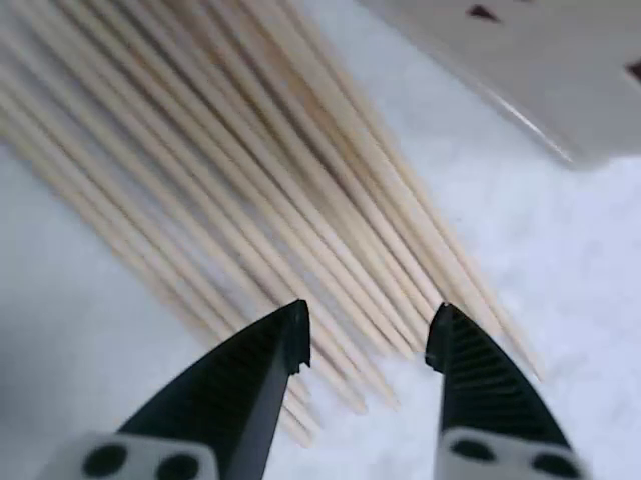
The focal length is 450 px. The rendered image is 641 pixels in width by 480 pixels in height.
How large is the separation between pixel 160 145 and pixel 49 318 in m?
0.074

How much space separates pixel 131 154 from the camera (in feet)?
0.539

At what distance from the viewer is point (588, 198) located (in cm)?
20.1

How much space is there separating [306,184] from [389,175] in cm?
3.4

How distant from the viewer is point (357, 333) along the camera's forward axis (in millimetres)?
186

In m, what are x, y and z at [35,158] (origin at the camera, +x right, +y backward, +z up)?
(-0.103, -0.158, 0.029)

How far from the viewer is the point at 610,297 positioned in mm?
209

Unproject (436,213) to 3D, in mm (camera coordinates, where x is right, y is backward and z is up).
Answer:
(44, -188, 11)

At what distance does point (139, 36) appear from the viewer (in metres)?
0.162

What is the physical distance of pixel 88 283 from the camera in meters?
0.166

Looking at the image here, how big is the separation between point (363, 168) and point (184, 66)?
76 millimetres

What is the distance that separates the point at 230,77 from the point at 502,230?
4.95 inches

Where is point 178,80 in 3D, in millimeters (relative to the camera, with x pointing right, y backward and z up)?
(-55, -166, 59)

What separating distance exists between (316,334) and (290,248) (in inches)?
1.47

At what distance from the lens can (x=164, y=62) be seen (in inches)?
6.47

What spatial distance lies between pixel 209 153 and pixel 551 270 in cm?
15.3

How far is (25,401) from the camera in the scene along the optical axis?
0.164m

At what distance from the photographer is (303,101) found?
17.4 centimetres
